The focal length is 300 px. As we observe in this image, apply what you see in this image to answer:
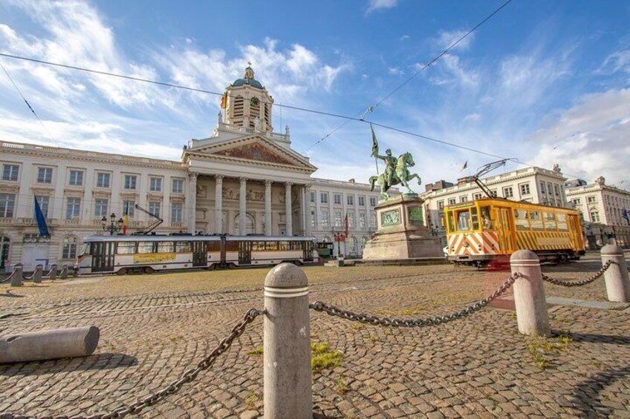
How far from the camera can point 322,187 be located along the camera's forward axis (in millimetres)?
57938

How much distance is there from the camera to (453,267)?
16.1m

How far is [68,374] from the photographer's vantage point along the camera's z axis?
3.39 metres

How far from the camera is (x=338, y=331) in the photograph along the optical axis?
4.61 m

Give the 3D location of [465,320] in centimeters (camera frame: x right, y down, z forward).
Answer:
(251, 186, 496)

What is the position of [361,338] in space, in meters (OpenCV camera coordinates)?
(0.66, 1.85, 4.24)

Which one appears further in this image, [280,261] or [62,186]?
[62,186]

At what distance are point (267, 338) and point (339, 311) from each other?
2.99ft

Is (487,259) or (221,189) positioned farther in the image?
(221,189)

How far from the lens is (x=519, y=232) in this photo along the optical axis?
13914mm

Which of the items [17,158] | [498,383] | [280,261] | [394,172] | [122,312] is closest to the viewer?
[498,383]

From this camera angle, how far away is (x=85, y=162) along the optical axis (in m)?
38.6

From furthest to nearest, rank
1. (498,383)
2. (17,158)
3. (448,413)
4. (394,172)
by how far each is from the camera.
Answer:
1. (17,158)
2. (394,172)
3. (498,383)
4. (448,413)

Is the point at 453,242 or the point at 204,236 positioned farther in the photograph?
the point at 204,236

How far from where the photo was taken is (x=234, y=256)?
1059 inches

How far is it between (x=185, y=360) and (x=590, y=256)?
31907 mm

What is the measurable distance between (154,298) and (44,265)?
1437 inches

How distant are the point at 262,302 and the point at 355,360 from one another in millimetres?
4506

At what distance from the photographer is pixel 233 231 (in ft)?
149

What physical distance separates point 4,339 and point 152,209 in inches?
1625

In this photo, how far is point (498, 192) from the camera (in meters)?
55.9

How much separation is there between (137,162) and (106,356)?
43698mm

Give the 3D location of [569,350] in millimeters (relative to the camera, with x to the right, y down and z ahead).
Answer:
(3023, 1677, 3527)
